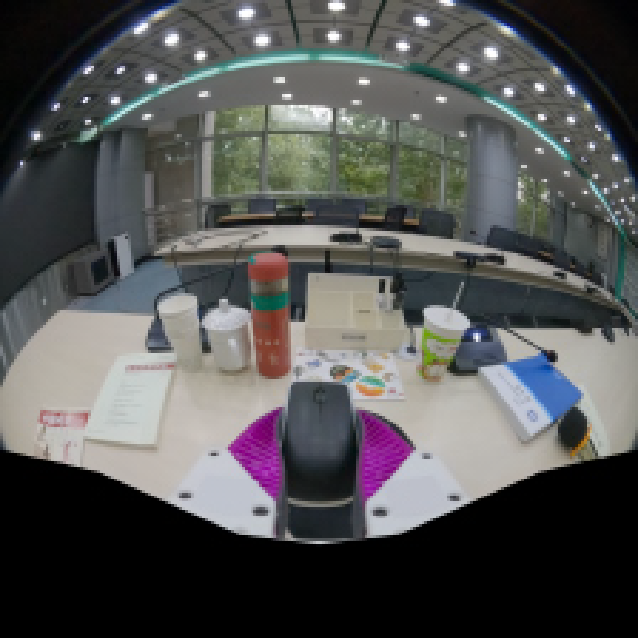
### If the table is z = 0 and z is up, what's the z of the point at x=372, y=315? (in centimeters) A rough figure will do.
Its height is 7 centimetres.

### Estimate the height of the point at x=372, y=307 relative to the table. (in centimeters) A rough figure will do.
It's 8 centimetres up.

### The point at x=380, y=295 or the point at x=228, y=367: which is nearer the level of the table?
The point at x=228, y=367 is lower.

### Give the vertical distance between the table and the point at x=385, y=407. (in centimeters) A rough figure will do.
Its height is 0 centimetres.

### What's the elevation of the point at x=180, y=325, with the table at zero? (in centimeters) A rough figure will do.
Its height is 11 centimetres.

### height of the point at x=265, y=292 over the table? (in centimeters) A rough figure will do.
Its height is 17 centimetres.

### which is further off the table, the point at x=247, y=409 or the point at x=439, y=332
It's the point at x=439, y=332.

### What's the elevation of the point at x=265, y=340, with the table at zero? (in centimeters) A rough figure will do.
Its height is 9 centimetres.

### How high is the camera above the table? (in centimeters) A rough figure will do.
The camera is at 32 centimetres.

